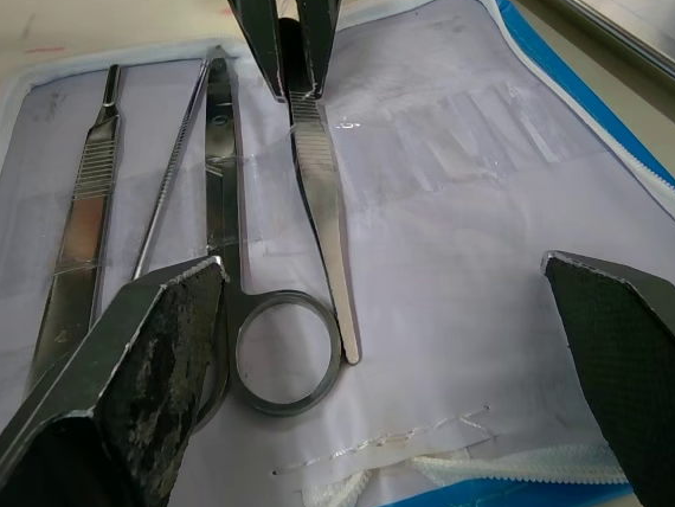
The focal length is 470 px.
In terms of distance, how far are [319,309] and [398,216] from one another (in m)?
0.030

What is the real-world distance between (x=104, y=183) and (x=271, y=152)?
0.045 metres

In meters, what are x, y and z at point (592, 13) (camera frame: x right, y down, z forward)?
(0.088, -0.083, 0.156)

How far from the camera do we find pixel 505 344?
0.304ft

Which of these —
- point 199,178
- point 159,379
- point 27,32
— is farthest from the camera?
point 27,32

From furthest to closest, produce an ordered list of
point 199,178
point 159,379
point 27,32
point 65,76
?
point 27,32 > point 65,76 > point 199,178 > point 159,379

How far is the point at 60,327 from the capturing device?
9.9cm

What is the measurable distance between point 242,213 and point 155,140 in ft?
0.123

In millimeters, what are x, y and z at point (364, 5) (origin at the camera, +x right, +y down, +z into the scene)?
(9, -85, 157)

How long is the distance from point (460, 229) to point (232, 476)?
0.231 ft

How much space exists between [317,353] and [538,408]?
0.043 meters

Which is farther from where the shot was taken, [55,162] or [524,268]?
[55,162]

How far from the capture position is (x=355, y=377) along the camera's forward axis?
92mm

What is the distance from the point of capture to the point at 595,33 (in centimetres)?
15.2

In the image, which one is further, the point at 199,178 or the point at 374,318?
the point at 199,178

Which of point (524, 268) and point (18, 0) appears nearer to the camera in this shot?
point (524, 268)

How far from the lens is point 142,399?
0.208 ft

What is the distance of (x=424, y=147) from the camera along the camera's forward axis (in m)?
0.121

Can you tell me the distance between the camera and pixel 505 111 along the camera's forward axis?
0.126 metres

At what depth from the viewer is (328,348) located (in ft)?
0.313

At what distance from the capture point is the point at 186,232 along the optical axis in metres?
0.114

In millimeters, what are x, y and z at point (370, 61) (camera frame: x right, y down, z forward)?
(10, -61, 146)

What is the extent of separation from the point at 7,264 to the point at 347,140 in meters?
0.089
